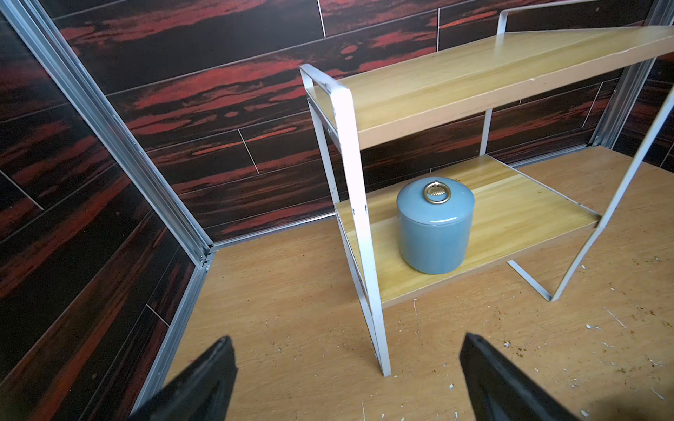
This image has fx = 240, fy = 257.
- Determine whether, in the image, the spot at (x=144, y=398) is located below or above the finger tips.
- below
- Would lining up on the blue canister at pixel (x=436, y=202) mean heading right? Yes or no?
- yes
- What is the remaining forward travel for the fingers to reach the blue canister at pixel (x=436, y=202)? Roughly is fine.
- 0.13 meters
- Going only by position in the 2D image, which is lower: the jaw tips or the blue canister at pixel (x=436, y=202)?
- the jaw tips
